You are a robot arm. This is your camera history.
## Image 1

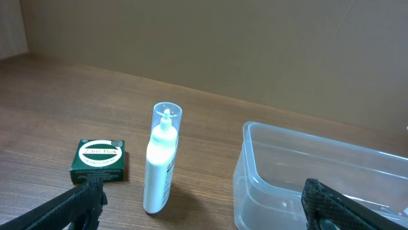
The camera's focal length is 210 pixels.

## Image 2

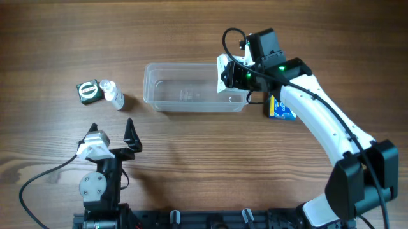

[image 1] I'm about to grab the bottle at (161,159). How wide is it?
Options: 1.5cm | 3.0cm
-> 3.0cm
